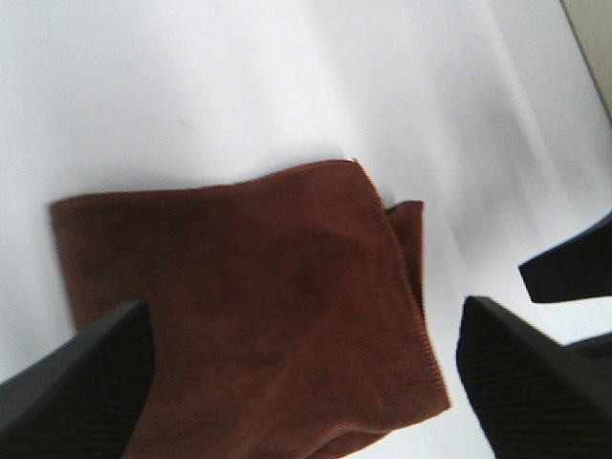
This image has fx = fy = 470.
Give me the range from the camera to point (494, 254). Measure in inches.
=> Approximately 12.8 inches.
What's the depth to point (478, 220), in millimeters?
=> Approximately 323 millimeters.
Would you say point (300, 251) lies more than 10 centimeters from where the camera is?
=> Yes.
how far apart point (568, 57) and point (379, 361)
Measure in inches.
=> Approximately 12.0 inches.
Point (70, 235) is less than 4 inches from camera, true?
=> No.
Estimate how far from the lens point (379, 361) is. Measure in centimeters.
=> Approximately 26.0 centimeters.
